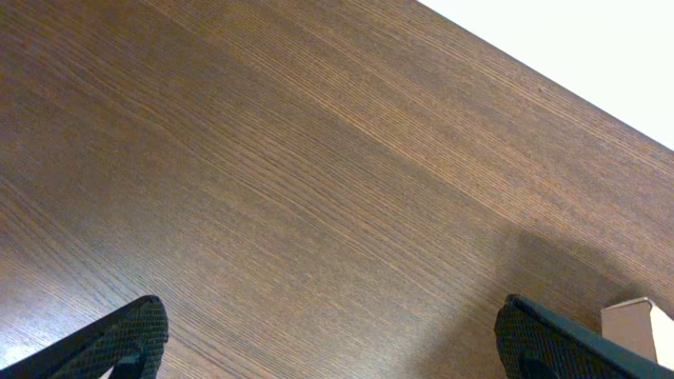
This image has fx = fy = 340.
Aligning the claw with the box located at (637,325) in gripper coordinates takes 27.6 cm to the right and 17.7 cm down.
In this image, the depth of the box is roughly 31.2 cm.
